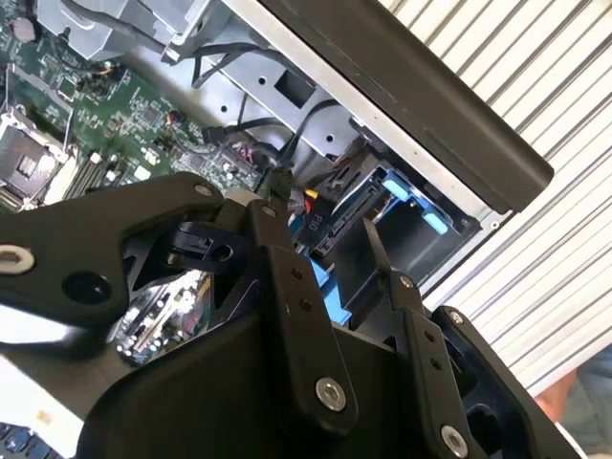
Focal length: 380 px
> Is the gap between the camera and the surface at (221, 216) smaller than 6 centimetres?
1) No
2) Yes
1
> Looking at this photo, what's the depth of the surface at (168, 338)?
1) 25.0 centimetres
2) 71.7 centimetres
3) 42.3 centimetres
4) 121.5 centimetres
3
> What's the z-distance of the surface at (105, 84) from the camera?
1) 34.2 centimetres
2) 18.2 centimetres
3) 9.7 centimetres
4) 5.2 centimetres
1
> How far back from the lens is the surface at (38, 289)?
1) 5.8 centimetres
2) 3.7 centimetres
1
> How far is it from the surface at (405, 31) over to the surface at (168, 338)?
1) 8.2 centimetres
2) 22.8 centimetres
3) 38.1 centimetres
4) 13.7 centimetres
3
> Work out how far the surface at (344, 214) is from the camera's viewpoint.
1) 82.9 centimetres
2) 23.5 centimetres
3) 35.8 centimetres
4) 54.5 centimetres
2
